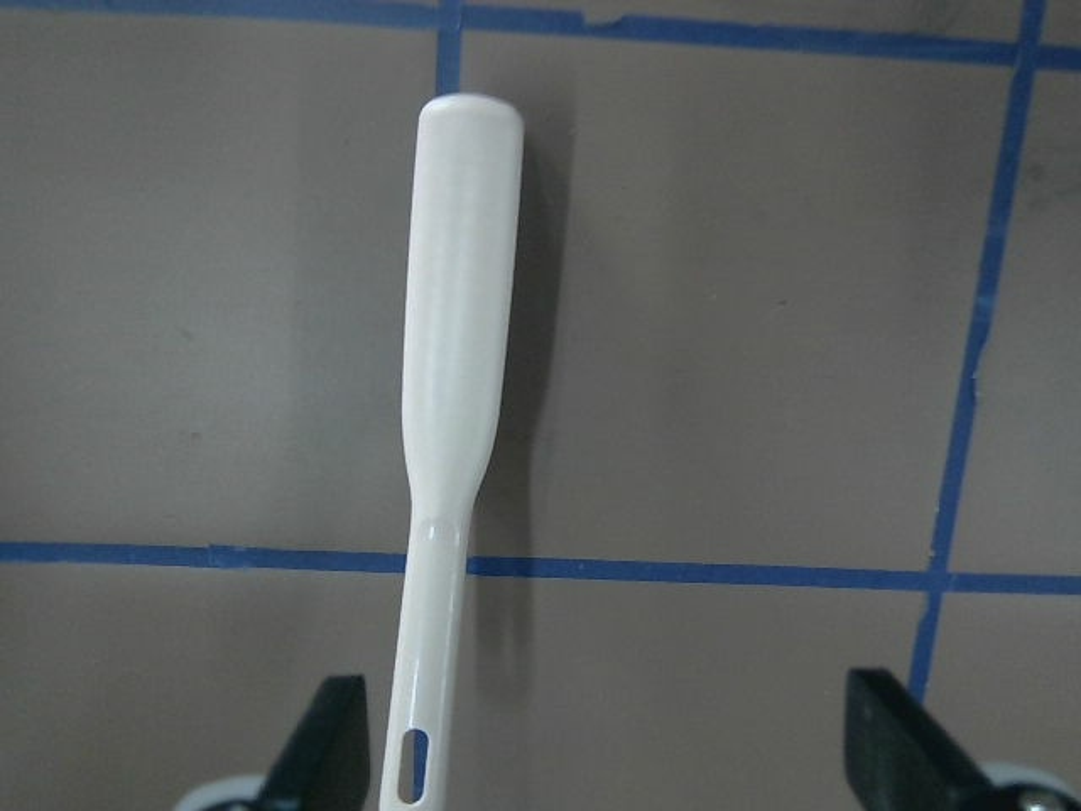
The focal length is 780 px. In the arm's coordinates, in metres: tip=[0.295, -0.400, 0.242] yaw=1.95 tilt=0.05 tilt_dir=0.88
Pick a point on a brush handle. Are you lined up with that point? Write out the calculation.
Brush handle: pixel (467, 176)
Where the gripper would land: (558, 454)
Error right in the image ≈ -0.039 m
Error up in the image ≈ 0.132 m
Image right, in the arm's axes = (cos(yaw), sin(yaw)) = (cos(1.95), sin(1.95)) = (-0.370, 0.929)
Image up, in the arm's axes = (-sin(yaw), cos(yaw)) = (-0.929, -0.370)
Move = error right × image right + error up × image up = -0.039 × (-0.370, 0.929) + 0.132 × (-0.929, -0.370) = (-0.108, -0.085) m
Goal = tip + move = (0.295, -0.400) + (-0.108, -0.085) = (0.187, -0.485) m
Length of the move = √((-0.108)² + (-0.085)²) = 0.137 m
Lined up (within 0.02 m)? 0.137 ≥ 0.02, so no
